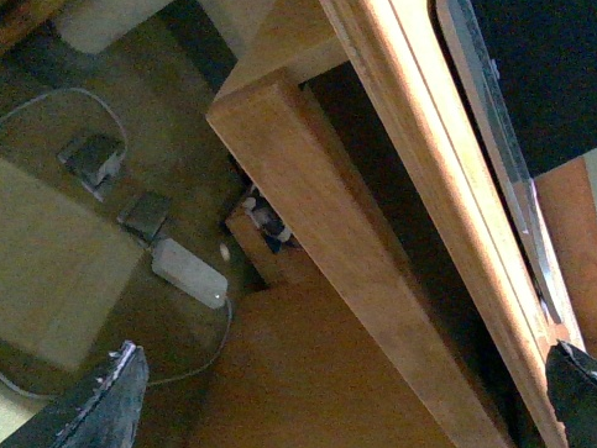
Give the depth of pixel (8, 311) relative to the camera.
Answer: 71.3 centimeters
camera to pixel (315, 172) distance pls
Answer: 24.5 centimeters
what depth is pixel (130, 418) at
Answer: 9.0 centimeters
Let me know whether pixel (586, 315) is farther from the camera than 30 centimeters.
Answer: yep
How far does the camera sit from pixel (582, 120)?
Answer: 55.0 centimeters
